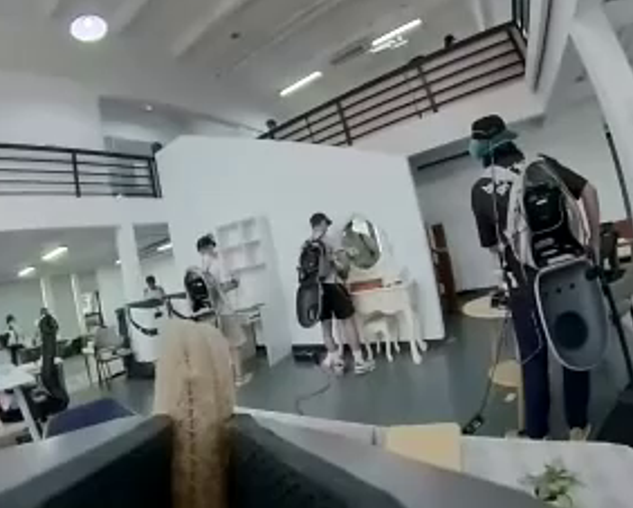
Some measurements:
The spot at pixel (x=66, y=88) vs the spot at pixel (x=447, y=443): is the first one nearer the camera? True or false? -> false
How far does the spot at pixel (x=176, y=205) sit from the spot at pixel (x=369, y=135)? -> approximately 3.24 metres
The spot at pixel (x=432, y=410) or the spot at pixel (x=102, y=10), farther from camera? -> the spot at pixel (x=102, y=10)
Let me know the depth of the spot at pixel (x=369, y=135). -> approximately 5.22 metres
